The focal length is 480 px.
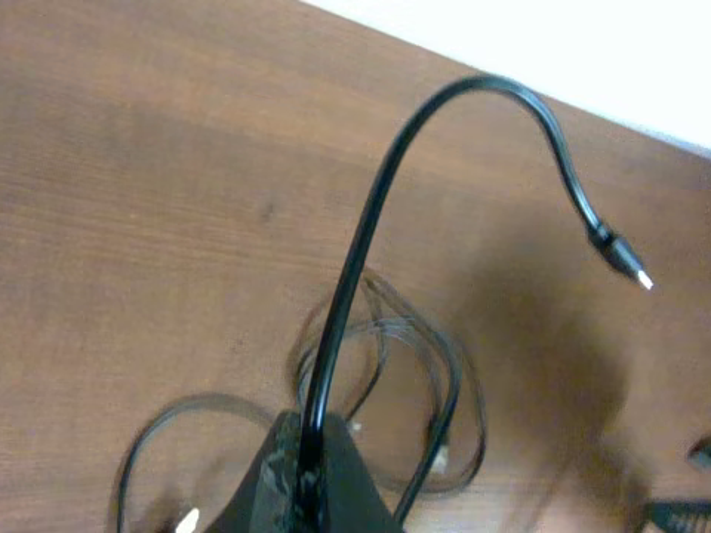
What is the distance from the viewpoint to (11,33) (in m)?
0.286

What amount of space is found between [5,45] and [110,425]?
0.243 meters

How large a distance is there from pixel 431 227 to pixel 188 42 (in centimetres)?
23.8

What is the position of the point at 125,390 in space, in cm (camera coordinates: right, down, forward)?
(-13.2, 7.1, 26.5)

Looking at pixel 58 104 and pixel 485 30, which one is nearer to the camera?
pixel 58 104

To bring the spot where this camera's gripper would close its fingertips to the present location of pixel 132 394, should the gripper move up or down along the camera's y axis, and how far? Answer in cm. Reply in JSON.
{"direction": "down", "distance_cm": 4.0}

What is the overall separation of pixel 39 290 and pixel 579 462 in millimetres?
427

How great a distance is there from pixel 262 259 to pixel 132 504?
165 millimetres

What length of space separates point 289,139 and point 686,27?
0.397 m

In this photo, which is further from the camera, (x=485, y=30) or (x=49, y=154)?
(x=485, y=30)

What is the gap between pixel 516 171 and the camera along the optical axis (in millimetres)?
482

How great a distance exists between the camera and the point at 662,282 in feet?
1.799

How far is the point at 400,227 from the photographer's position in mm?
394

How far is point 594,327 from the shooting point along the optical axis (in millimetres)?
473

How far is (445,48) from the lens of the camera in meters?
0.484

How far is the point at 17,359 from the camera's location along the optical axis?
9.59 inches

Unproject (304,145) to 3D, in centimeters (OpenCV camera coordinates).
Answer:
(-4.0, -9.3, 37.0)

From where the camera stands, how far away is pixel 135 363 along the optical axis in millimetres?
271

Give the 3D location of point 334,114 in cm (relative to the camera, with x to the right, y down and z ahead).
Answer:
(-1.8, -12.4, 39.2)

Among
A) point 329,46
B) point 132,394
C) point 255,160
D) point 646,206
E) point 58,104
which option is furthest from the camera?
point 646,206

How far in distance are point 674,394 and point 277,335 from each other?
42.5 centimetres

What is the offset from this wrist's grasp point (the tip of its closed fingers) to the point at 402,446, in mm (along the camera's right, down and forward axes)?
(40, 93, 246)

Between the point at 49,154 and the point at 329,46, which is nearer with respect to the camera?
the point at 49,154

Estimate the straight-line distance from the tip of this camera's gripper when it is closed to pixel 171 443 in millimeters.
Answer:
212

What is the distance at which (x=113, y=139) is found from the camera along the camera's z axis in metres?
0.300

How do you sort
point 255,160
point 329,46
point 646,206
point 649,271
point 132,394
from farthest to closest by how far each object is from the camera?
1. point 646,206
2. point 649,271
3. point 329,46
4. point 255,160
5. point 132,394

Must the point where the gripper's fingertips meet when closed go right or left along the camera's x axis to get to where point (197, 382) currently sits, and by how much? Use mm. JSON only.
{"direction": "left", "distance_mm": 88}
